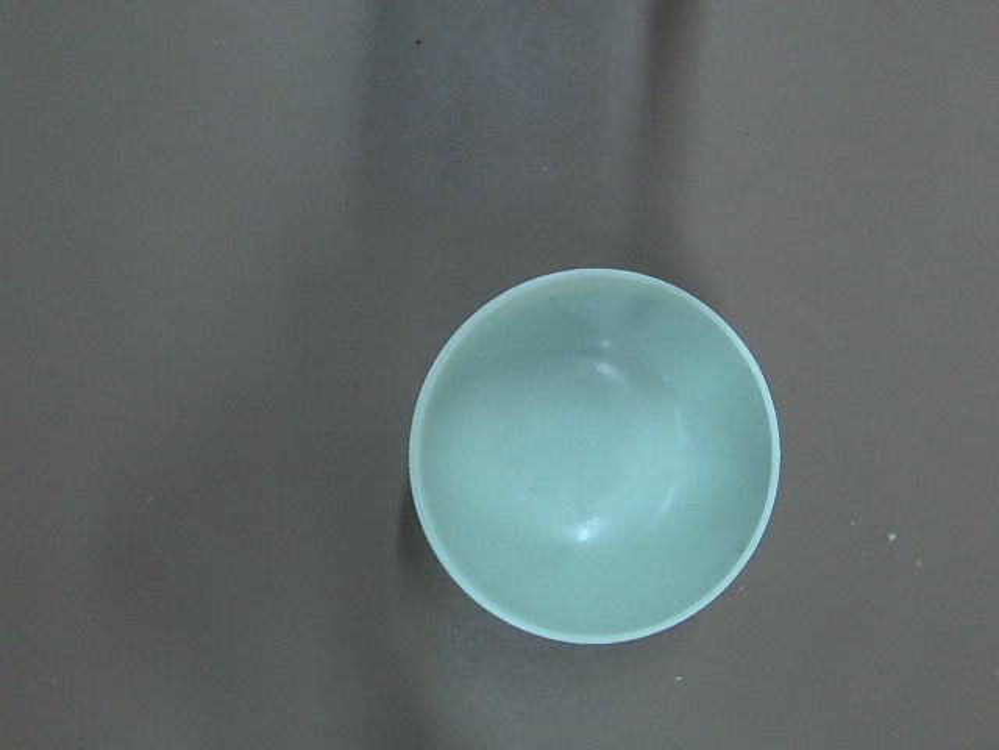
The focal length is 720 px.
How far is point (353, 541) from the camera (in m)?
0.310
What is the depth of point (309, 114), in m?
0.309
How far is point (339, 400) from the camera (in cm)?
30.9
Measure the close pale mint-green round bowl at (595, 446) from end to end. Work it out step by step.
Physical size ≈ 13.5 cm
Endpoints: (593, 269), (593, 642)
Apparent size = 642 - 269 = 373 px
